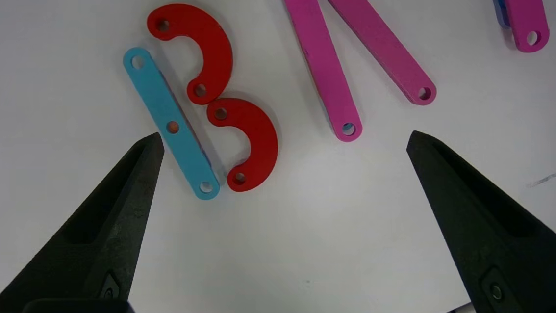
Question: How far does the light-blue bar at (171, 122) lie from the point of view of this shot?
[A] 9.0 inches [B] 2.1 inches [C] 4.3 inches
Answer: A

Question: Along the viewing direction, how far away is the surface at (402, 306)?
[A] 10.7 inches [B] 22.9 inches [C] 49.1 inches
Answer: A

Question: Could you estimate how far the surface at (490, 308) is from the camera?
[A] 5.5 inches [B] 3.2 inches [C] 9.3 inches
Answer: B

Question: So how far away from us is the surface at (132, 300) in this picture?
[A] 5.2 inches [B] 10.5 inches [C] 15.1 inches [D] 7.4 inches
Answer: B

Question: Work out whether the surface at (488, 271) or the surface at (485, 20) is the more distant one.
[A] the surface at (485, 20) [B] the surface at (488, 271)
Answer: A

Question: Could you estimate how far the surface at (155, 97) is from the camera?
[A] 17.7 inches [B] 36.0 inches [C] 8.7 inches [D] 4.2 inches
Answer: C

